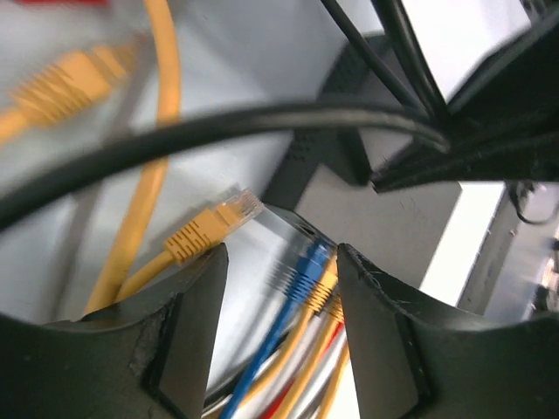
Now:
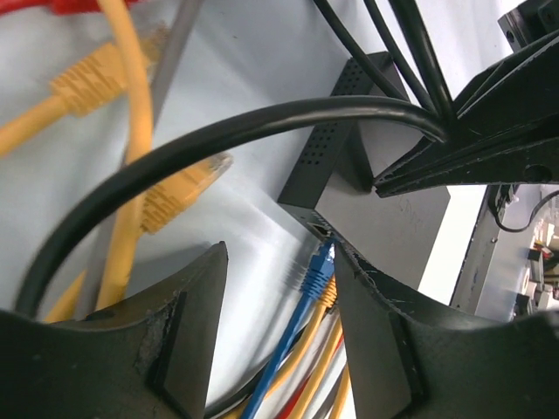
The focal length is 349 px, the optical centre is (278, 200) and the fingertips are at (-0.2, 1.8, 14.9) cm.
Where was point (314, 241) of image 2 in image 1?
[303, 240]
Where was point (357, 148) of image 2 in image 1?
[352, 137]
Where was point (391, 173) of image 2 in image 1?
[387, 167]
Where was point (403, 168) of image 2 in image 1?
[399, 162]
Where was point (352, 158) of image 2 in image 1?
[346, 149]
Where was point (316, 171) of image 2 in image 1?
[305, 167]
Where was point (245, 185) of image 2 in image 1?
[223, 179]
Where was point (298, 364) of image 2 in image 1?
[284, 366]
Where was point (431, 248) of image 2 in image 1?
[438, 244]
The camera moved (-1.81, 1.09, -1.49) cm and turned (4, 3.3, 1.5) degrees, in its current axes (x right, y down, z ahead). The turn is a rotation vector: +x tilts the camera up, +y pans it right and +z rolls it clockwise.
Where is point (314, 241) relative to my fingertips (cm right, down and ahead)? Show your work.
Match in image 1: (303, 240)
Lens distortion: small
With the camera's turn undone = (303, 240) rotated by (-4, -3.3, -1.5) degrees = (284, 264)
Parallax in x = 284 - 314 = -30 px
Pixels from centre = 284 - 278 = 6 px
Depth = (focal length * move right - pixels from centre * move ahead) / parallax = (349 * (-1.81) - 6 * (-1.49)) / (-30) = (-631.69 - (-8.94)) / (-30) = -622.75 / (-30) = 20.8 cm
Right of the camera = (x - centre x) * depth / focal length = (314 - 278) * 20.8 / 349 = 2.1 cm
Down from the camera = (y - centre y) * depth / focal length = (241 - 200) * 20.8 / 349 = 2.4 cm
From the fingertips = (right, down, depth) - fingertips = (2.1, 2.4, 20.8) - (-0.2, 1.8, 14.9) = (2.3, 0.6, 5.9) cm
Would closing now pinch that exact spot? no
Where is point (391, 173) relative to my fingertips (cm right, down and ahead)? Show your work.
Match in image 1: (387, 167)
Lens distortion: small
With the camera's turn undone = (387, 167) rotated by (-4, -3.3, -1.5) degrees = (364, 189)
Parallax in x = 364 - 391 = -27 px
Pixels from centre = 364 - 278 = 86 px
Depth = (focal length * move right - pixels from centre * move ahead) / parallax = (349 * (-1.81) - 86 * (-1.49)) / (-27) = (-631.69 - (-128.14)) / (-27) = -503.55 / (-27) = 18.7 cm
Right of the camera = (x - centre x) * depth / focal length = (391 - 278) * 18.7 / 349 = 6.1 cm
Down from the camera = (y - centre y) * depth / focal length = (173 - 200) * 18.7 / 349 = -1.4 cm
From the fingertips = (right, down, depth) - fingertips = (6.1, -1.4, 18.7) - (-0.2, 1.8, 14.9) = (6.3, -3.2, 3.8) cm
Would closing now pinch that exact spot? no
